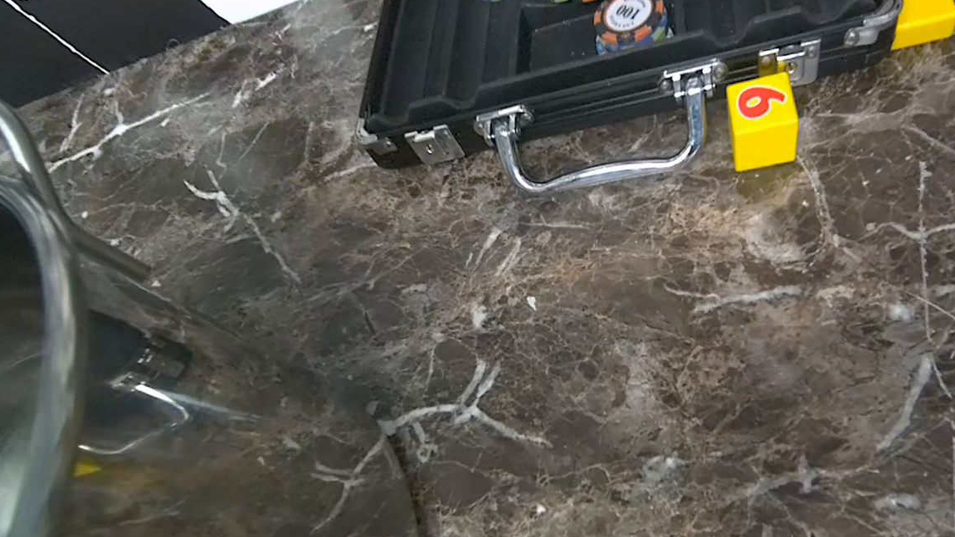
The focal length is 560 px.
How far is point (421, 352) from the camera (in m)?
0.287
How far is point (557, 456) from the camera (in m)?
0.246
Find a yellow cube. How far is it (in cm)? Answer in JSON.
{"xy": [764, 123], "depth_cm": 25.0}
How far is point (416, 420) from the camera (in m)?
0.272
